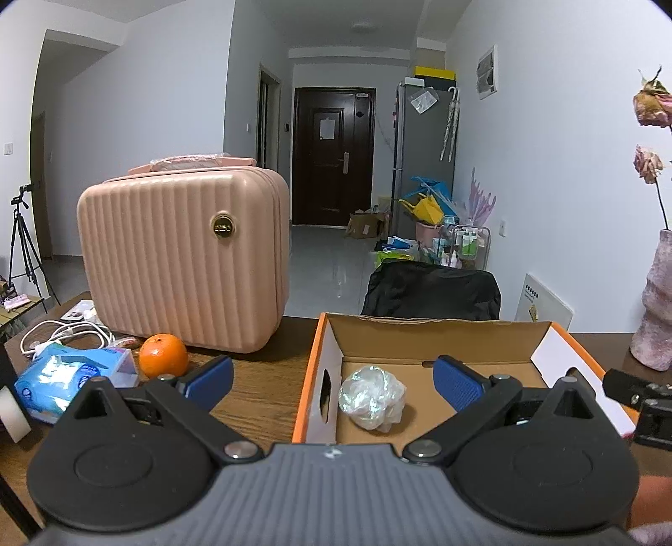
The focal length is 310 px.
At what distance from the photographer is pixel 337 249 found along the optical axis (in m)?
3.661

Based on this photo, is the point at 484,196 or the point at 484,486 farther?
the point at 484,196

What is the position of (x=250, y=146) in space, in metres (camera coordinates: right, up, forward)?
(-0.863, 1.383, 2.946)

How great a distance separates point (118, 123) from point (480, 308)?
3.346 m

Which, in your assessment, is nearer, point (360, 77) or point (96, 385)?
point (96, 385)

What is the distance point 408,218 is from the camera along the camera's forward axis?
2810mm

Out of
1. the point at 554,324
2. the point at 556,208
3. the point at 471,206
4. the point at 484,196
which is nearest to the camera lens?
the point at 554,324

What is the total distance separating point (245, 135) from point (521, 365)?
10.059 feet

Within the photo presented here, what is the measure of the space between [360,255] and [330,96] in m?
2.513

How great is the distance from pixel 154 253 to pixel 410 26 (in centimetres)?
385.0

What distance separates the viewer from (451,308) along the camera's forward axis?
110.7 cm

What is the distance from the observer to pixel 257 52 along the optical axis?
2.574 metres

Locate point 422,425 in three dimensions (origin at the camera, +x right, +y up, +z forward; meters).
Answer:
(0.093, -0.152, 0.298)

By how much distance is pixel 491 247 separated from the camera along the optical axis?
1761mm

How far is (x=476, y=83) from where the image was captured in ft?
6.170

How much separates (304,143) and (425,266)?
3.853 metres

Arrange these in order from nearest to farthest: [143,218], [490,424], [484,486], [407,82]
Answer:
[484,486] → [490,424] → [143,218] → [407,82]

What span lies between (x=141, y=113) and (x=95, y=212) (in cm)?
281.4

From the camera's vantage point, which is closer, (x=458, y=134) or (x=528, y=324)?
(x=528, y=324)

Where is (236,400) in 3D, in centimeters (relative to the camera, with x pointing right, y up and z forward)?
(-10.9, -13.3, 32.2)

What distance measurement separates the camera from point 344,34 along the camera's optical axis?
120.64 inches

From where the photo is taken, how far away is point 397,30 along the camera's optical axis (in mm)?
2790

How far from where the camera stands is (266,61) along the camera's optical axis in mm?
2866
